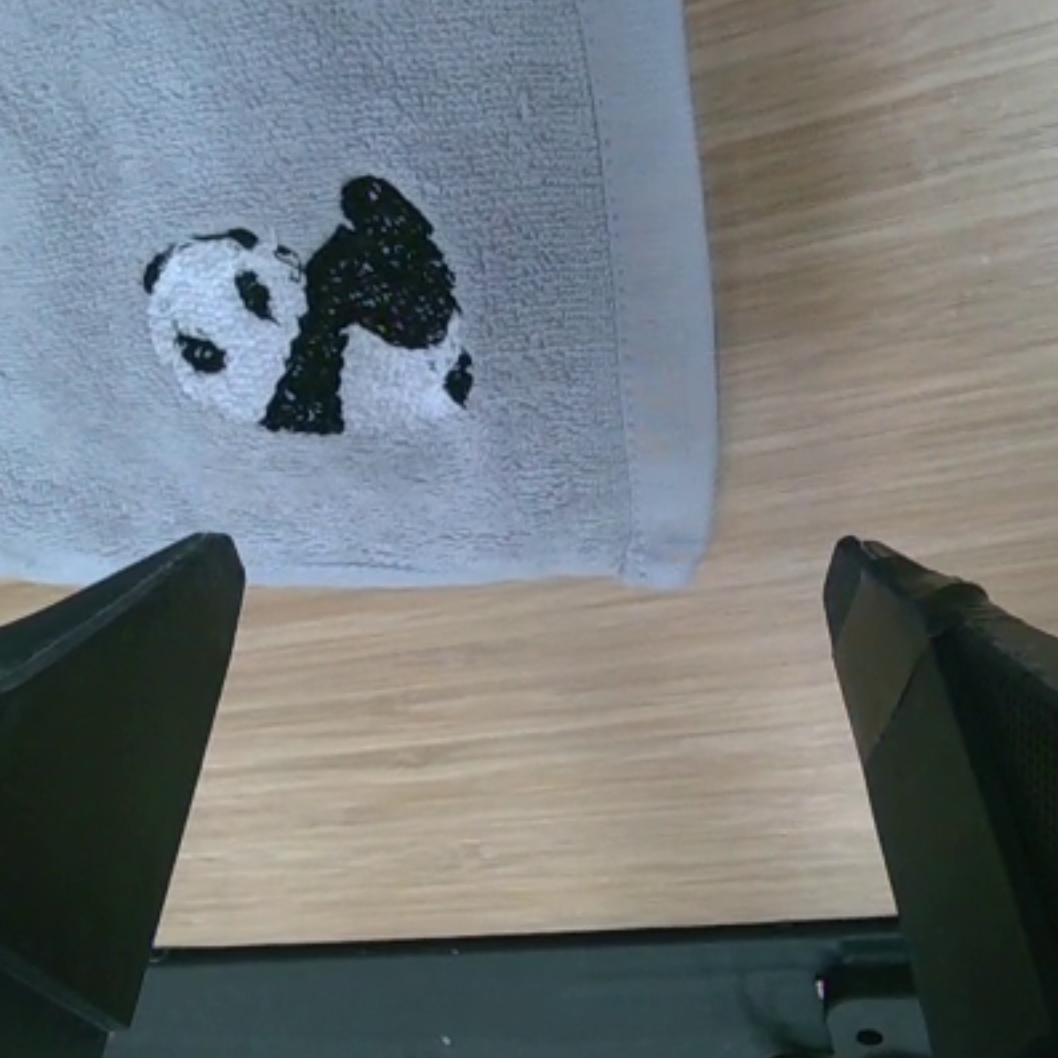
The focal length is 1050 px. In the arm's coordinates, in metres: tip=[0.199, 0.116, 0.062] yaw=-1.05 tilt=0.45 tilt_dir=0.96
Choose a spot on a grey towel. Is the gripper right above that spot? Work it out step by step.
Grey towel: at (209, 166)
Going straight down, the gripper lands at: (584, 418)
Offset right in the picture ≈ -0.068 m
Offset up in the picture ≈ 0.042 m
Picture right, in the arm's axes = (cos(yaw), sin(yaw)) = (cos(-1.05), sin(-1.05)) = (0.498, -0.867)
Picture up, in the arm's axes = (-sin(yaw), cos(yaw)) = (0.867, 0.498)
Move = offset right × picture right + offset up × picture up = -0.068 × (0.498, -0.867) + 0.042 × (0.867, 0.498) = (0.003, 0.080) m
Target = tip + move = (0.199, 0.116) + (0.003, 0.080) = (0.202, 0.196) m
Length of the move = √(0.003² + 0.080²) = 0.080 m
Lined up (within 0.02 m)? 0.080 ≥ 0.02, so no
